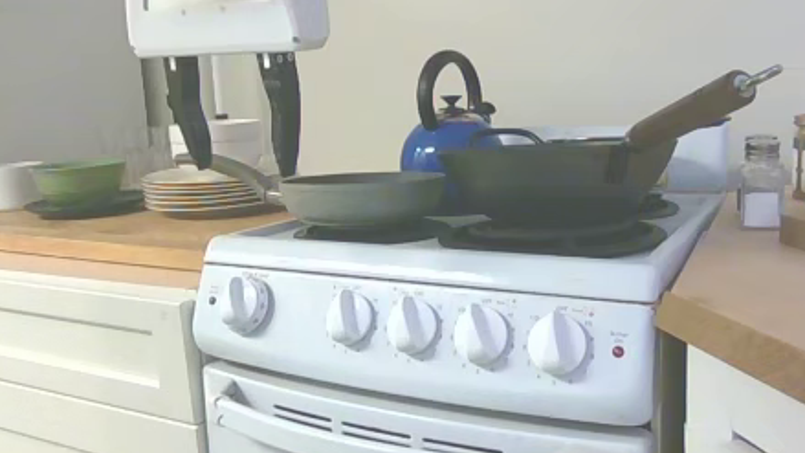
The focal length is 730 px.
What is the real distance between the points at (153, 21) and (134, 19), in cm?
2.3
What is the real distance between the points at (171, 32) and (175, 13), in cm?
1.6
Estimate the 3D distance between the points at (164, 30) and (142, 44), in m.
0.033
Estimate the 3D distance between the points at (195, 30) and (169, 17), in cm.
3.1
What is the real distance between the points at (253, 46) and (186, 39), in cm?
7.4
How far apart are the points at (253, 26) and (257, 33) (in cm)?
0.6
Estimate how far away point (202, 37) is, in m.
0.588
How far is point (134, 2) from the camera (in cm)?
62.0
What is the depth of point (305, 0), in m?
0.536
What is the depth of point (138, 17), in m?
0.622
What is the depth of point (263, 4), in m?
0.547
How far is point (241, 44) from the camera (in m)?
0.569
